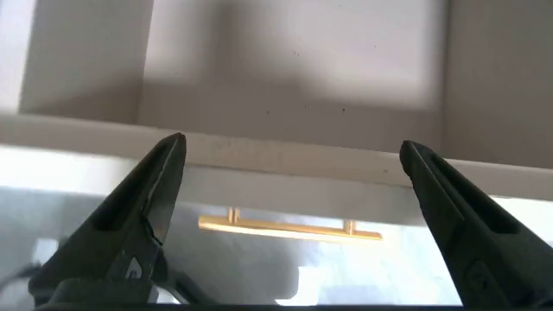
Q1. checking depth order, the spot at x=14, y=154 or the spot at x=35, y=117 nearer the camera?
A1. Looks like the spot at x=14, y=154.

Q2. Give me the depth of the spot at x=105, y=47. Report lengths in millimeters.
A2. It's roughly 222 mm from the lens.

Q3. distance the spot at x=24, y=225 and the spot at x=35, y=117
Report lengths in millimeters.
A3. Looks like 697 mm.

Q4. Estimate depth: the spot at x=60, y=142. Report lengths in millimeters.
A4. The camera is 137 mm from the spot at x=60, y=142.

